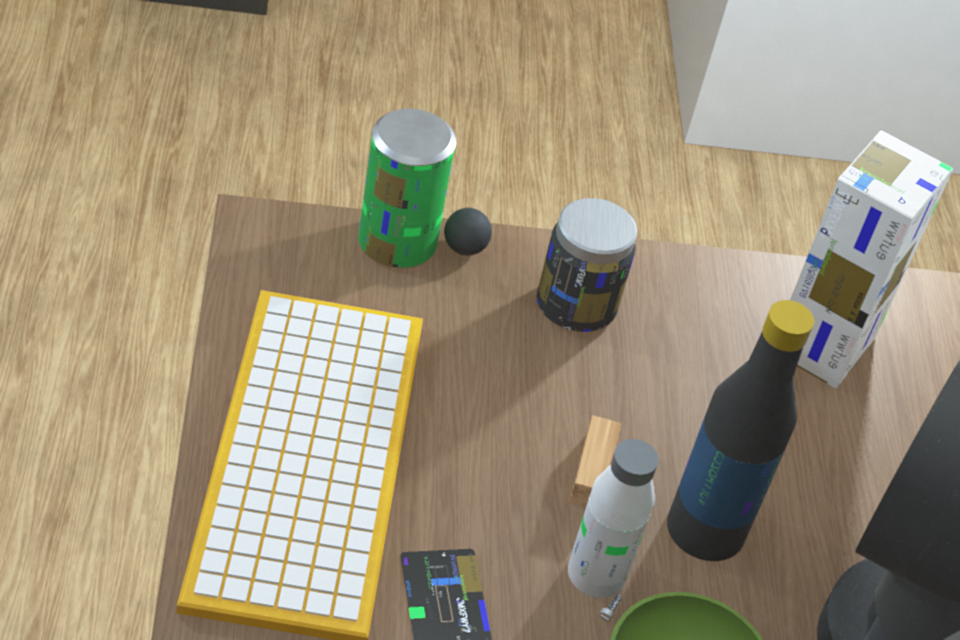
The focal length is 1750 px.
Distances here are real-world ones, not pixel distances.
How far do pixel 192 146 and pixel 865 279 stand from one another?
1311 millimetres

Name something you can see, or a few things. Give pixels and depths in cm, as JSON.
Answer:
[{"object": "bottle", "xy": [741, 441], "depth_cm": 118.4}, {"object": "ball", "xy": [468, 231], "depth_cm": 143.2}]

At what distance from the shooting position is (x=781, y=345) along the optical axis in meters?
1.134

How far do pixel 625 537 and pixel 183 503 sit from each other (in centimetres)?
31.5

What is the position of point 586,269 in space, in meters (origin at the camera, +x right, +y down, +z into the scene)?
(0.083, -0.039, 1.362)

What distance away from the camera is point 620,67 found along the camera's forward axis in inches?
106.06

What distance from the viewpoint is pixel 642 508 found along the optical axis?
117.7 cm

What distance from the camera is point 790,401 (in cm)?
117.6

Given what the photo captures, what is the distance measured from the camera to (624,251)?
1.360 m

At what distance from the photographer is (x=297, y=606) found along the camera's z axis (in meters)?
1.182

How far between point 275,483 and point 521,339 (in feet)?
0.839

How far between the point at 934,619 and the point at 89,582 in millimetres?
1318

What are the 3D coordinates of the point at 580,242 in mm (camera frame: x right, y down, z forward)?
(78, -60, 1354)

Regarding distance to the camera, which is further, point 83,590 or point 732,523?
point 83,590

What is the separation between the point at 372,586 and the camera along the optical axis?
1.205m

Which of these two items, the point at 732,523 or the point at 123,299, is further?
the point at 123,299

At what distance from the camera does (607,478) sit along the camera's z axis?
1174mm
